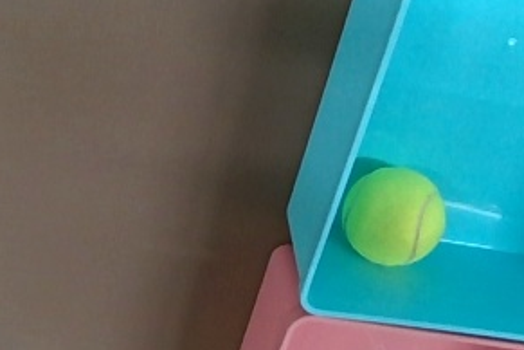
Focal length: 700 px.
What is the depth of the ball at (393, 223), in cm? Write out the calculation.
Actual span ≈ 6.6 cm
Edge pixels: (393, 166), (393, 267)
Apparent span = 267 - 166 = 101 px
Depth = focal length * actual span / apparent span = 700 * 6.6 / 101 = 45.7 cm
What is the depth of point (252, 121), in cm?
46.4
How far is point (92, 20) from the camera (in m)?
0.426
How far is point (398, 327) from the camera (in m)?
0.422
